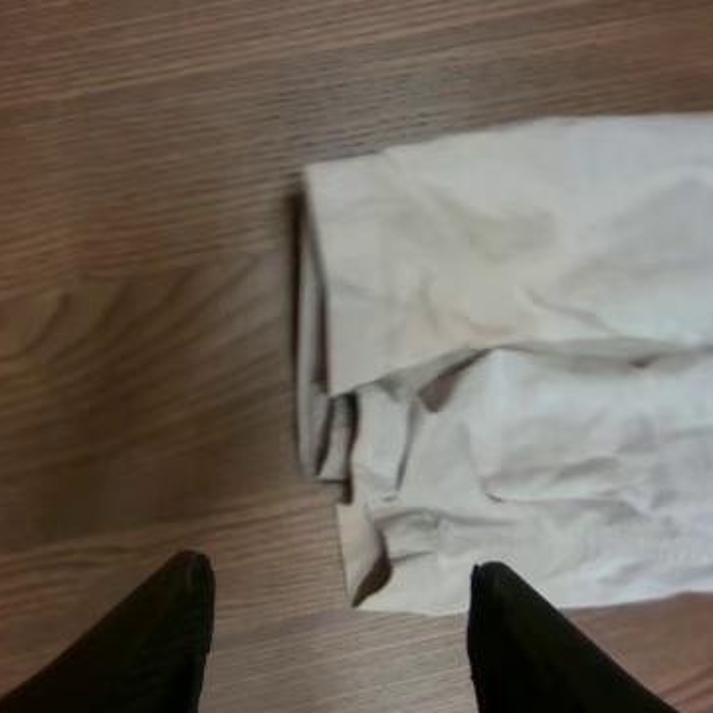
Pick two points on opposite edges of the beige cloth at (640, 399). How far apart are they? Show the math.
Physical span ≈ 26.3 cm
Edge pixels: (630, 116), (648, 599)
Span in the image = √((648 − 630)² + (599 − 116)²) = 483 px
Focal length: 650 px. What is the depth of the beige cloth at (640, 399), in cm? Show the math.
Distance from the camera = focal length × physical span / span in the image = 650 × 26.3 / 483 = 35.4 cm
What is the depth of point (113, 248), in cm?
31.4
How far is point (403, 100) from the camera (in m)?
0.32
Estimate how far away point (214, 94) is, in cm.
31.0
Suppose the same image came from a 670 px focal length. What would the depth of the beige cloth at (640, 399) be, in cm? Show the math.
Distance from the camera = focal length × physical span / span in the image = 670 × 26.3 / 483 = 36.5 cm
